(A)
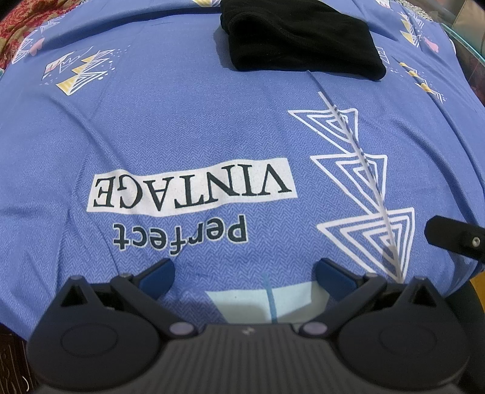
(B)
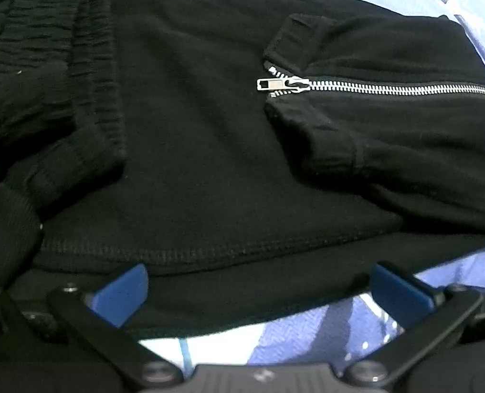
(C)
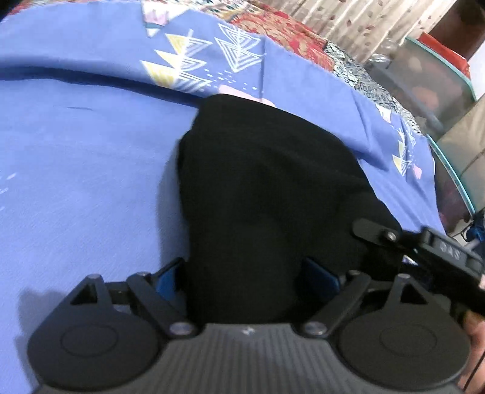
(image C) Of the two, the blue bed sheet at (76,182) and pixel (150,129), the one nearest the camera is the blue bed sheet at (76,182).
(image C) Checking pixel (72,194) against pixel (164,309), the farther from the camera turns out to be pixel (72,194).
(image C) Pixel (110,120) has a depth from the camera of 18.2 centimetres.
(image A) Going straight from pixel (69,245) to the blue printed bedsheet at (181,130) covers 12.8 centimetres.
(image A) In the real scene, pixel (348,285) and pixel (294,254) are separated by 4.5 centimetres, point to point.
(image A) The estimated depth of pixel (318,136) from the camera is 18.6 centimetres.
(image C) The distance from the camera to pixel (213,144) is 13.7 centimetres.
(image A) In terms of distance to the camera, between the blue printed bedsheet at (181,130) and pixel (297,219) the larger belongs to the blue printed bedsheet at (181,130).
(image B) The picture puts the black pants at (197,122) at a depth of 16.5 centimetres.
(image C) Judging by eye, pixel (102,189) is 14.5 centimetres from the camera.
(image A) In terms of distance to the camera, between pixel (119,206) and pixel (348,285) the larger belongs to pixel (119,206).
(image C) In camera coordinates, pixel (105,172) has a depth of 15.3 centimetres.
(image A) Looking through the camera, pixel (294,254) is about 14.0 centimetres away.
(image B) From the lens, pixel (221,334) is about 13.8 centimetres away.
